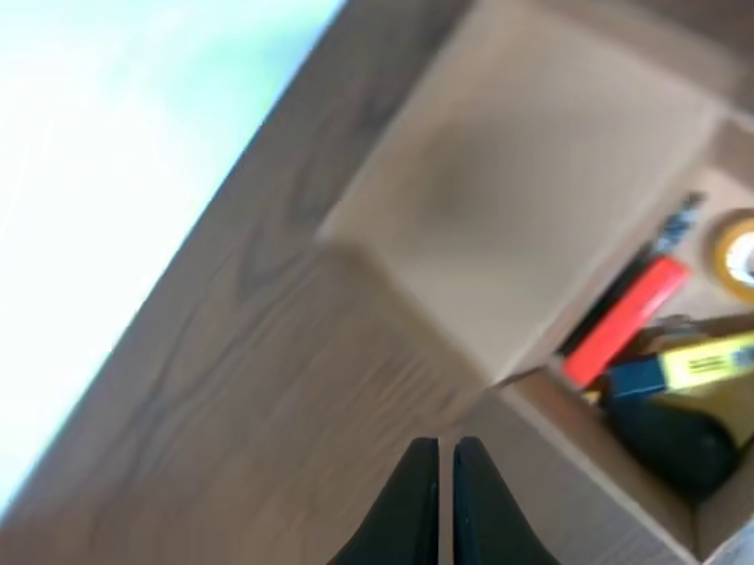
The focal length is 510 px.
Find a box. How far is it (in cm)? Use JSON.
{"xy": [569, 120], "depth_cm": 29.3}
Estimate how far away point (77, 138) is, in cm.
44.3
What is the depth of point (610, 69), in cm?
28.5
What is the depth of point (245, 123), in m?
0.522
